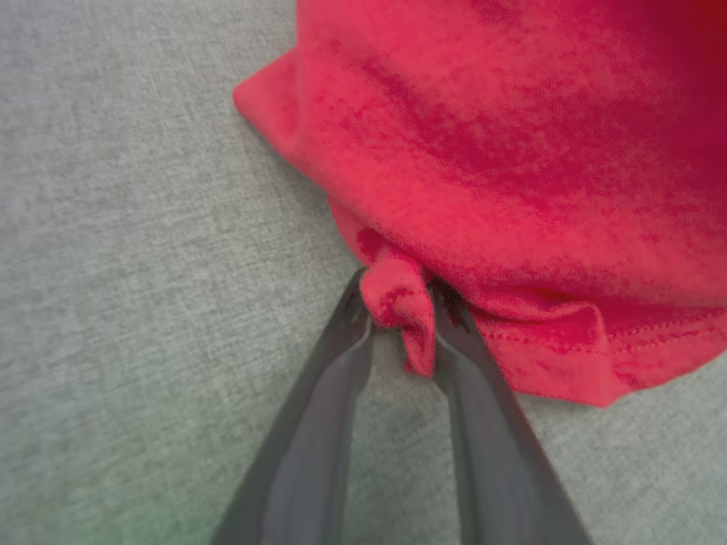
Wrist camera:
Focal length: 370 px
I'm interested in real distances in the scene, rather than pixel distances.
Kindly provide the distance between the spot at 72,185 and the spot at 713,481. Answer: 19 cm
Say how far the spot at 266,358 is from the spot at 402,213. Answer: 4 cm
Determine whether the spot at 531,153 is located at a distance greater than 3 cm from the camera. Return a boolean. Answer: True
how far between the spot at 531,153 and the spot at 565,297 Answer: 4 cm
Tell me how far into the scene the spot at 402,213 sits, measured from the camera. Answer: 8 cm
please estimate depth for the spot at 565,297 Answer: 9 cm
